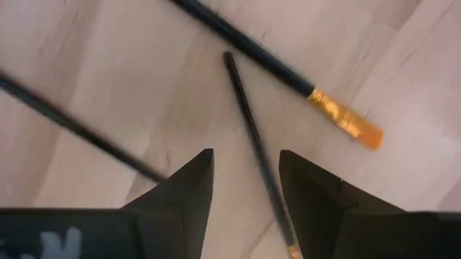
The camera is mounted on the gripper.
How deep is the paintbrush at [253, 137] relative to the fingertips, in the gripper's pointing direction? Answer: 2.4 cm
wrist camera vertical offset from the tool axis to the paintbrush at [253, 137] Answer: up by 0.7 cm
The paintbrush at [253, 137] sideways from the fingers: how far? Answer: right by 0.3 cm
